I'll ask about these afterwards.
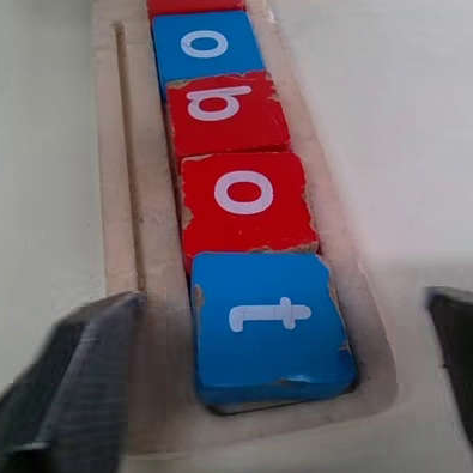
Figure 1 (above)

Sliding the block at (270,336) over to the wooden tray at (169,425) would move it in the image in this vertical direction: down.
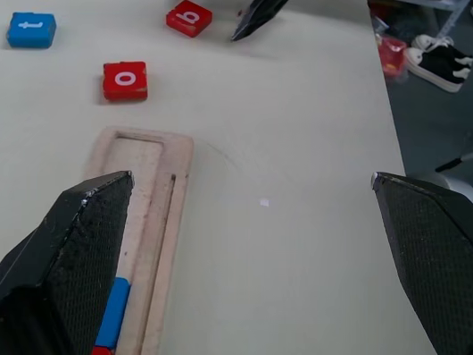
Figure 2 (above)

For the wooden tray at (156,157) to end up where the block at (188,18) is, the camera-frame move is 1.3 centimeters to the right, 11.9 centimeters up and 7.6 centimeters forward.
